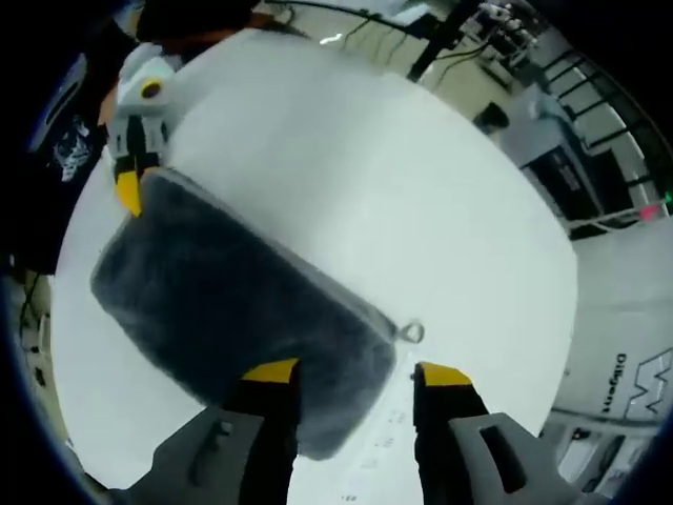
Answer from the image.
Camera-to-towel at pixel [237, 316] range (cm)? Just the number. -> 17.4
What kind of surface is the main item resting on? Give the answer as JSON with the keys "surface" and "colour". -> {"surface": "table", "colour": "white"}
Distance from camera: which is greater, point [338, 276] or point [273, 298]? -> point [338, 276]
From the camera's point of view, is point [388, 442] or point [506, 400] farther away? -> point [506, 400]
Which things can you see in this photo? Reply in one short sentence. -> I can see a dark grey cloth with a small loop, yellow-tipped gripper fingers, another gripper, a white table, and some equipment and cables in the background.
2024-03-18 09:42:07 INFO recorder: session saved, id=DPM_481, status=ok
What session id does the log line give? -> The session id is DPM_481.
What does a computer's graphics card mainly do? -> It mainly renders images and video for display on a screen.
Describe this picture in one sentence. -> A wide-angle view from a gripper shows a folded dark cloth on a white surface, with a second yellow-tipped gripper at one corner of it.
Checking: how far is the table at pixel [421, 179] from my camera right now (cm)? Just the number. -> 28.9
